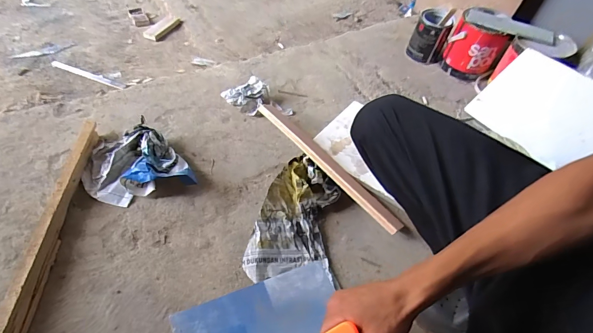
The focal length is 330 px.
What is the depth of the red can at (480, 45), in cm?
108.7
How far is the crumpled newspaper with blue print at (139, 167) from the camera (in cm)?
78.0
